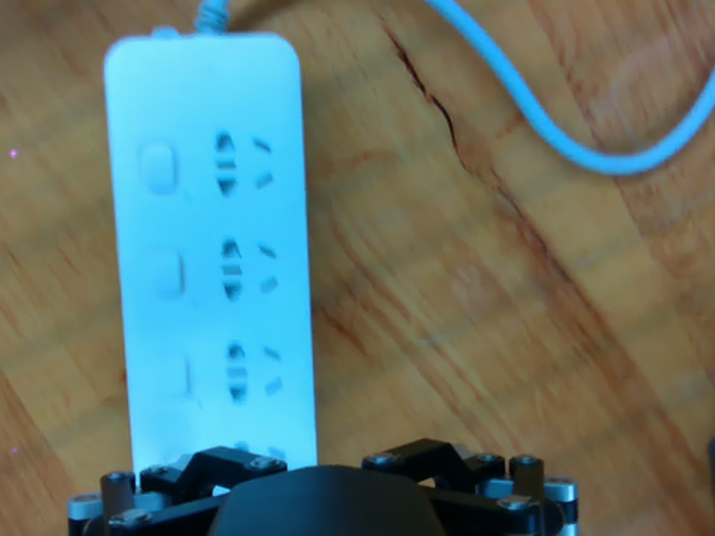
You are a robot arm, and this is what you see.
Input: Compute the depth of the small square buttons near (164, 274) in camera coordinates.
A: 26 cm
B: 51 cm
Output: A: 26 cm
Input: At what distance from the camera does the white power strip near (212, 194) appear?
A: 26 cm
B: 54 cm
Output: A: 26 cm
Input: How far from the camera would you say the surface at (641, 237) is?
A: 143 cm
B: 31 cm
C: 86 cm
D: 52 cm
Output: B: 31 cm
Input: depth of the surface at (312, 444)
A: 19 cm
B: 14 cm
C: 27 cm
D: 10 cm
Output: C: 27 cm
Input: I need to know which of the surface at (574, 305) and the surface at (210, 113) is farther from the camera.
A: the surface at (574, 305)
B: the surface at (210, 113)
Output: A: the surface at (574, 305)
